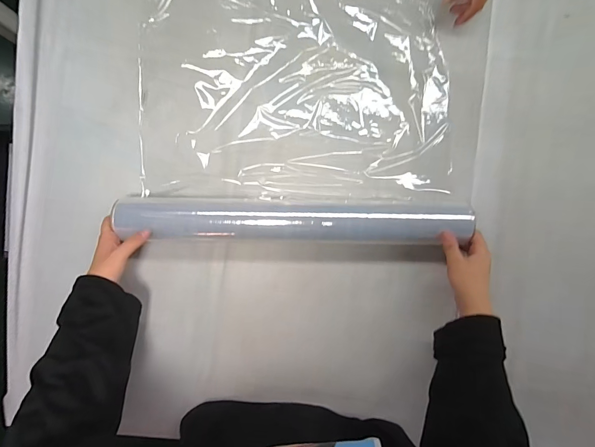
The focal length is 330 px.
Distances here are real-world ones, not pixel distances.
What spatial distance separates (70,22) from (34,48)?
0.223 ft

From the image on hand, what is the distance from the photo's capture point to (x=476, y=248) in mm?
464

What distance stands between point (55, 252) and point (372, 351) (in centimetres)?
52.9

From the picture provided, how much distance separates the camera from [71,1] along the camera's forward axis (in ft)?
1.707

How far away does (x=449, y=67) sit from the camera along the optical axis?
528 millimetres

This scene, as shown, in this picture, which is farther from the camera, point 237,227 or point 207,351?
point 207,351

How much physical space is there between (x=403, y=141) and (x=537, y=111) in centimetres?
21.7

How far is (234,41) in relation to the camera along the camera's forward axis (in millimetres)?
520

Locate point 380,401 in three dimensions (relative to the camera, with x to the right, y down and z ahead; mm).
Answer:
(127, 270, 504)

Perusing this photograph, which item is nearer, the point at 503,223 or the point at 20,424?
the point at 20,424

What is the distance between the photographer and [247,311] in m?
0.529

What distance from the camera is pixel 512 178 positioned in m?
0.538

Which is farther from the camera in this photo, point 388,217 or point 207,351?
point 207,351

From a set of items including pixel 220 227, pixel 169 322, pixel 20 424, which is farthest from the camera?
pixel 169 322

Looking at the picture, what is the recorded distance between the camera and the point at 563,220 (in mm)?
560

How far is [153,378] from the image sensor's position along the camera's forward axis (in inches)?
20.19

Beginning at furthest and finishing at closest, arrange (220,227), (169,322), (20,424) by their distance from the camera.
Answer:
(169,322), (220,227), (20,424)

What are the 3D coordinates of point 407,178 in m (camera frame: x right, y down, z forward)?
(0.176, -0.071, 0.528)

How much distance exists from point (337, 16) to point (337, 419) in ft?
2.047

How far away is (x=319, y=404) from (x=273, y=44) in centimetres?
56.5

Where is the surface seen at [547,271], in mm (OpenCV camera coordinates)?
(411, 79, 543)

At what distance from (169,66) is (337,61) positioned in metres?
0.265

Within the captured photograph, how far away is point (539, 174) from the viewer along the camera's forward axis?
541mm
